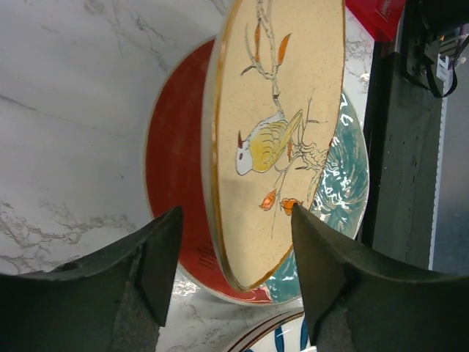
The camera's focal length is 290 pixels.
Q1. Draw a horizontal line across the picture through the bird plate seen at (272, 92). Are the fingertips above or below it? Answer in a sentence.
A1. In the picture, the fingertips are below the bird plate seen at (272, 92).

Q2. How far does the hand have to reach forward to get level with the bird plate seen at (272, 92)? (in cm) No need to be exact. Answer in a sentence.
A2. To be level with the bird plate seen at (272, 92), the gripper must still advance 6cm.

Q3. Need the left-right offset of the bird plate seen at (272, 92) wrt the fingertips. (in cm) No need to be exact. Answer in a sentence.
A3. Centering the tool tip on the bird plate seen at (272, 92) calls for a sideways translation of 2cm right.

